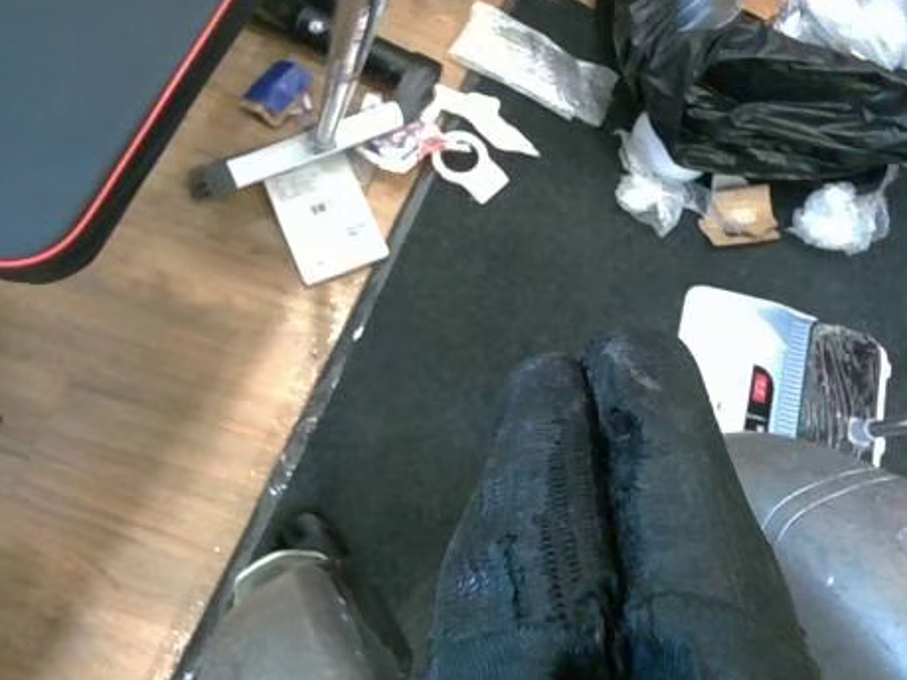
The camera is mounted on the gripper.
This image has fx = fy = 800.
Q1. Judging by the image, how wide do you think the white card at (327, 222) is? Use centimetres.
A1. 9.1

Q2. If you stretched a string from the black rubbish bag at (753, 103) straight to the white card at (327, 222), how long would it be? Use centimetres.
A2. 48.8

